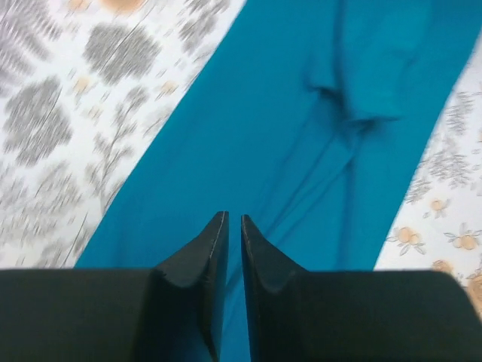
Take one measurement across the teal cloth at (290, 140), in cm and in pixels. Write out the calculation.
Actual size ≈ 20.7 cm
Endpoints: (196, 80), (397, 210)
Size in pixels = √((397 - 196)² + (210 - 80)²) = 239 px
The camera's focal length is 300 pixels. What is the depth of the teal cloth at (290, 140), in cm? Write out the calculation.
Depth = focal length · actual size / size in pixels = 300 · 20.7 / 239 = 26.0 cm
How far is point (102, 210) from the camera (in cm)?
23.1
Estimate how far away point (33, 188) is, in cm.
22.8
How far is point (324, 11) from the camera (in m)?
0.27
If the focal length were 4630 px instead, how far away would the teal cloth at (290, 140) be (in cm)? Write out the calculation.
Depth = focal length · actual size / size in pixels = 4630 · 20.7 / 239 = 401.0 cm
